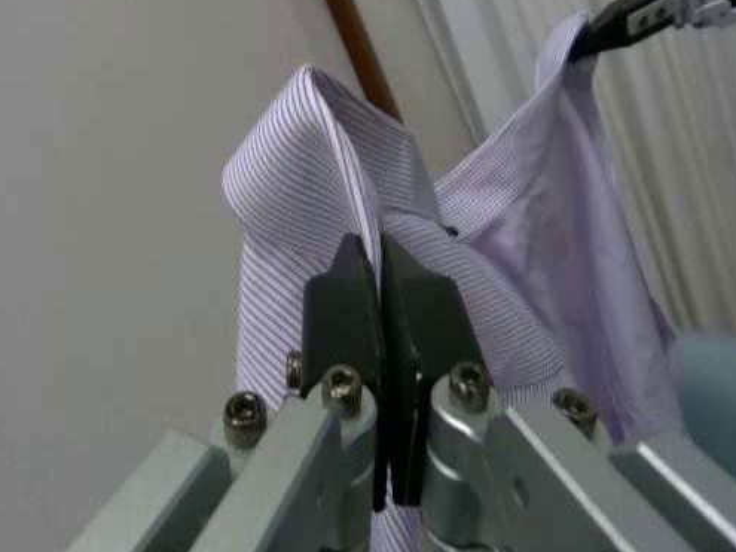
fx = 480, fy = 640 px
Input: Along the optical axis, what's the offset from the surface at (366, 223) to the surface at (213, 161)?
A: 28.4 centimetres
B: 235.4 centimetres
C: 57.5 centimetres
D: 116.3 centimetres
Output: C: 57.5 centimetres
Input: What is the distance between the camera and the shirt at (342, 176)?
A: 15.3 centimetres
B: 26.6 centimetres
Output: A: 15.3 centimetres
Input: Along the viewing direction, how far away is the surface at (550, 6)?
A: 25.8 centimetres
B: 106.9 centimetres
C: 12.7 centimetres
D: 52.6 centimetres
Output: B: 106.9 centimetres
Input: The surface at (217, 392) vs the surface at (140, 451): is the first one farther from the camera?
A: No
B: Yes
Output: B: Yes
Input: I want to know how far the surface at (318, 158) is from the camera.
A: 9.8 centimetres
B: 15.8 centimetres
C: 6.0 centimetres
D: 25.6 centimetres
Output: B: 15.8 centimetres
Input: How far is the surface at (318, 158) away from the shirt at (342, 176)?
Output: 1.1 centimetres
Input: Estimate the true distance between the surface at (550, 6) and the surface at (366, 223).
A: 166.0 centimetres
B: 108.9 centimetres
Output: B: 108.9 centimetres
